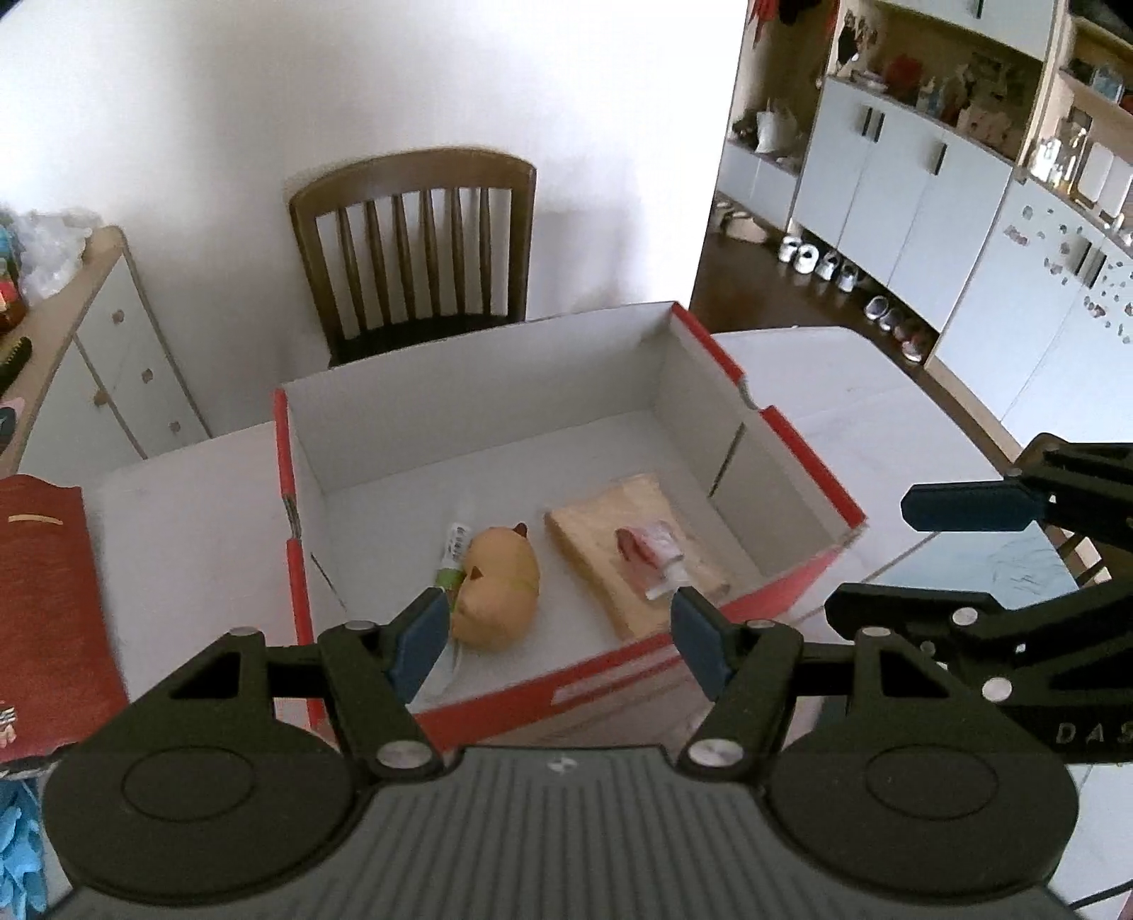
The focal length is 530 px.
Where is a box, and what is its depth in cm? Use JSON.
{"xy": [521, 420], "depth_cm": 39.5}
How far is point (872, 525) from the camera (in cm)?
38.2
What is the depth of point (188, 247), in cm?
75.5
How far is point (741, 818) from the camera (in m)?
0.04
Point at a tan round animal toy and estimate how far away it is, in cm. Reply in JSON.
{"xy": [497, 599], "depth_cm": 27.6}
